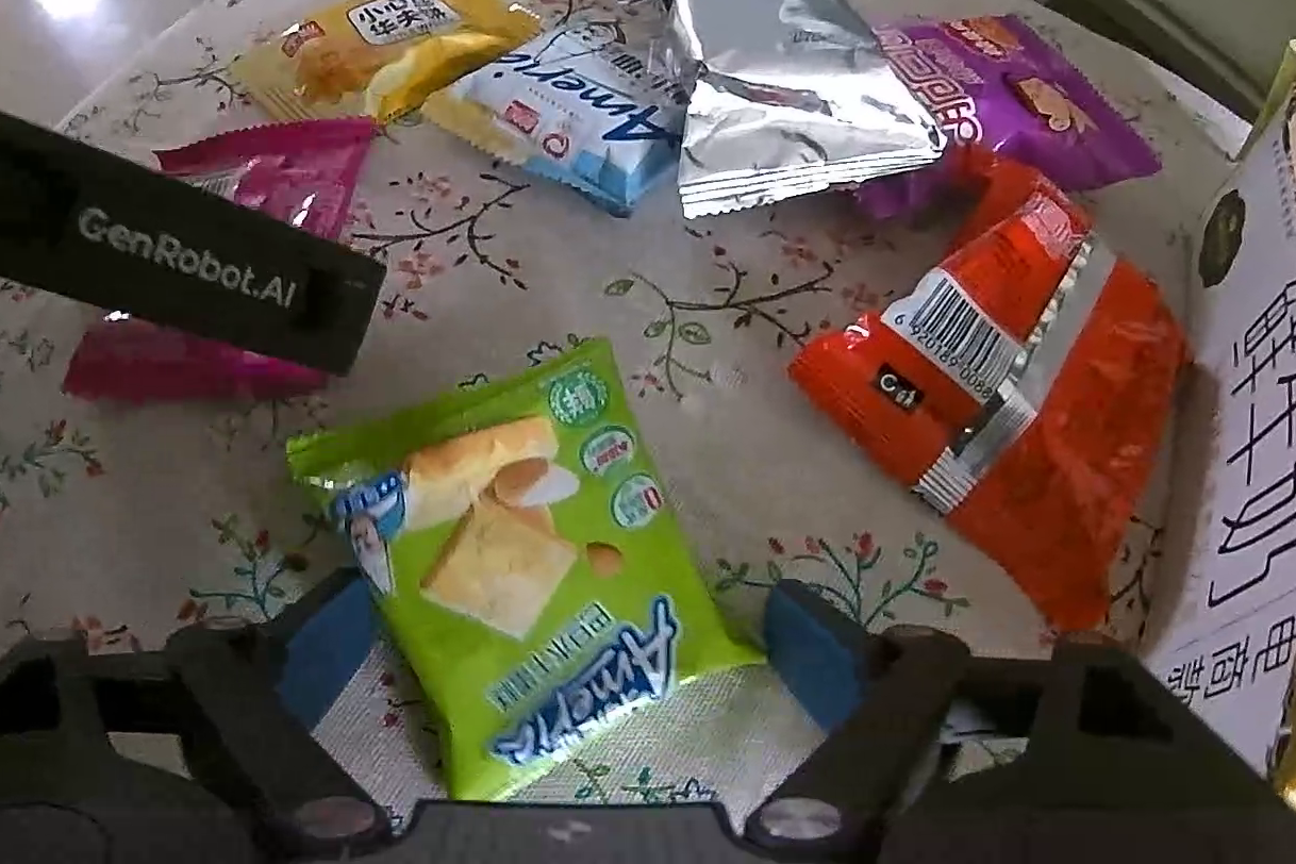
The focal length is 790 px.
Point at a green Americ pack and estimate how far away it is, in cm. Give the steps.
Location: (512, 529)
Edge pixels: (444, 395), (606, 727)
Apparent span = sqrt((606 - 444)**2 + (727 - 395)**2) = 369 px
Physical span ~ 6.8 cm
Distance from the camera = focal length * physical span / apparent span = 790 * 6.8 / 369 = 14.6 cm
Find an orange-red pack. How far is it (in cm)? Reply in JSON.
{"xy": [1008, 389], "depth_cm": 15.2}
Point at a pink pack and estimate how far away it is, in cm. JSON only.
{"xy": [299, 173], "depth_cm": 19.7}
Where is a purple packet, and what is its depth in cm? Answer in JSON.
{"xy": [1002, 92], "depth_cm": 19.7}
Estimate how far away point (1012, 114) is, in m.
0.193
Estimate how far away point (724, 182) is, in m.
0.184
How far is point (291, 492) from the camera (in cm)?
16.9
